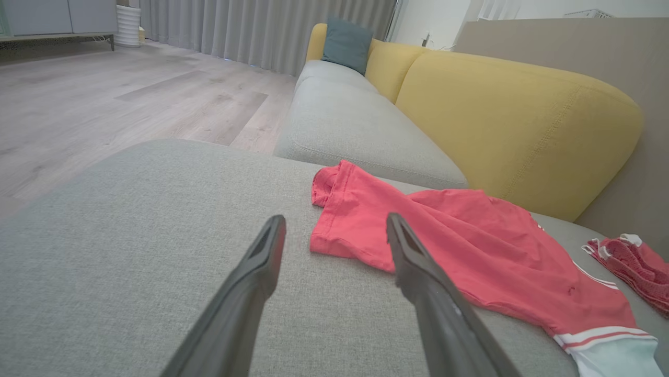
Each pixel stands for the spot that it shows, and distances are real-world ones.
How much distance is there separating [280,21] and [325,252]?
12.112 ft

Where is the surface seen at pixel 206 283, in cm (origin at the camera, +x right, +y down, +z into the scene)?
(-10.9, 7.1, 21.5)

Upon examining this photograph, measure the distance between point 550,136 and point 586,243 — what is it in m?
0.264

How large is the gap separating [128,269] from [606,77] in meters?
1.223

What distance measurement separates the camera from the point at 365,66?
254.0 centimetres

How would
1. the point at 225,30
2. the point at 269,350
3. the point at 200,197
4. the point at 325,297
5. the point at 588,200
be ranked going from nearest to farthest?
1. the point at 269,350
2. the point at 325,297
3. the point at 200,197
4. the point at 588,200
5. the point at 225,30

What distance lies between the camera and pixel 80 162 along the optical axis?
0.866 metres

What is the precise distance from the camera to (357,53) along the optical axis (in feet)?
8.166

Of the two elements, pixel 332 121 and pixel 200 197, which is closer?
pixel 200 197

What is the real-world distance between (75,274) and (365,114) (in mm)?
869

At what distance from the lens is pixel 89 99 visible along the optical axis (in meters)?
1.283

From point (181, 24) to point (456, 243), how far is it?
4057mm

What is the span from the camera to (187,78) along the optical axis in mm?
2054

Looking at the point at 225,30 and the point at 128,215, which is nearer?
the point at 128,215

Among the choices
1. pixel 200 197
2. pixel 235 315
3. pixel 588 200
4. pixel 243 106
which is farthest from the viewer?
pixel 243 106

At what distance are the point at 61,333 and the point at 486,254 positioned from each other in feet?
1.290

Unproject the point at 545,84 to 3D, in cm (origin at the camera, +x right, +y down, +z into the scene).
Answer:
(54.0, -29.7, 63.1)

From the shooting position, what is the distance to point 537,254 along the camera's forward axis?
0.347 metres

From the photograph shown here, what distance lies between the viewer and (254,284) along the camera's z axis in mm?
74

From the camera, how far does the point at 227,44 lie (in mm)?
3182

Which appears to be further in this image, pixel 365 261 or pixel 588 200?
pixel 588 200

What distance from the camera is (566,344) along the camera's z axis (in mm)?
245

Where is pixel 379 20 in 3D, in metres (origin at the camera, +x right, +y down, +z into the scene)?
(0.564, -2.278, 3.169)
